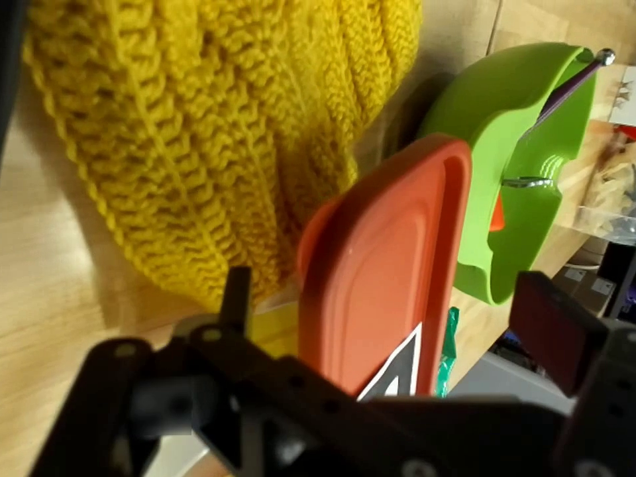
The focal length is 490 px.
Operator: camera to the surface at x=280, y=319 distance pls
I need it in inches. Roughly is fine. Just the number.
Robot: 10
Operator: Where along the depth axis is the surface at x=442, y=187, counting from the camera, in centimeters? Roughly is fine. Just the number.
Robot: 21
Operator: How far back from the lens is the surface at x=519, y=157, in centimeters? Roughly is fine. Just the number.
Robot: 43
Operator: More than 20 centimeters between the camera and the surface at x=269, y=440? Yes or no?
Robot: No.
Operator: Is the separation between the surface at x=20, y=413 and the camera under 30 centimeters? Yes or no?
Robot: Yes.
